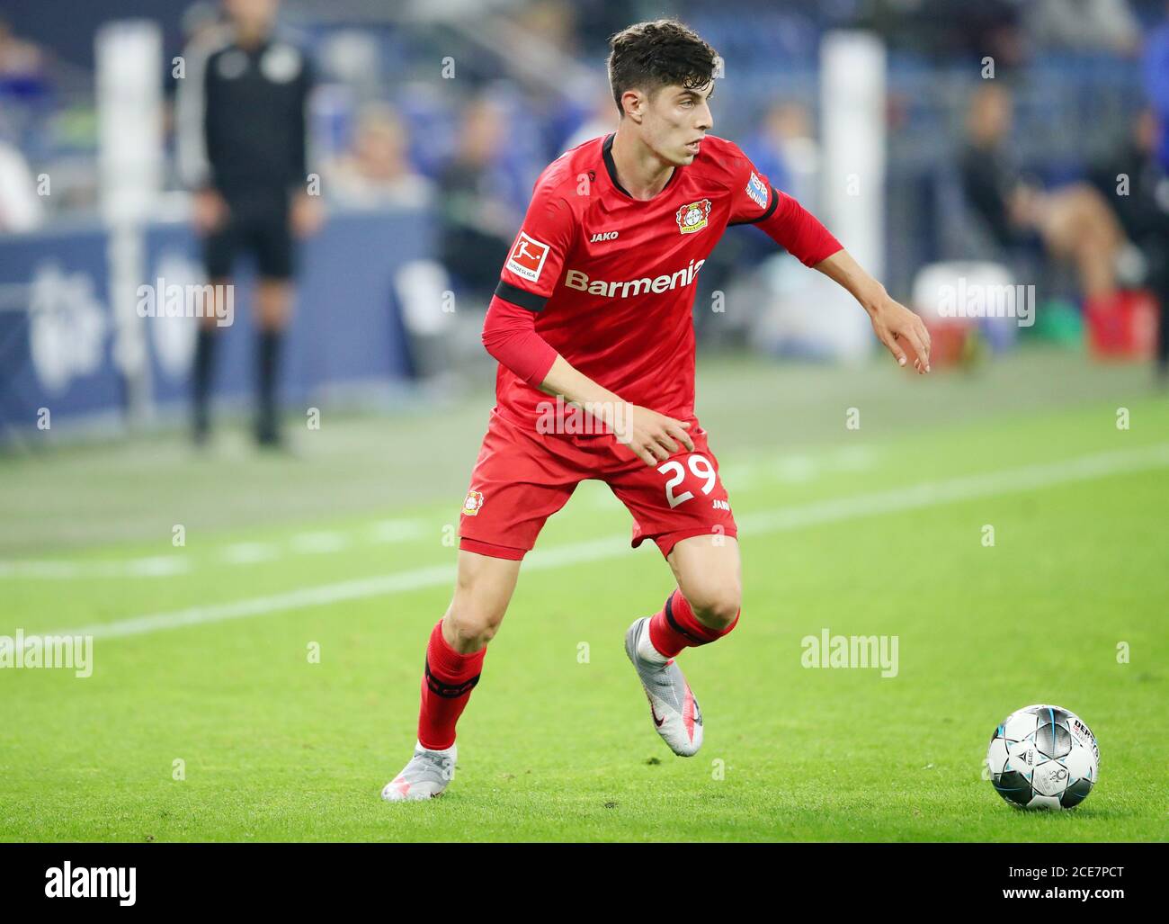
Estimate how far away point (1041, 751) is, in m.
5.64
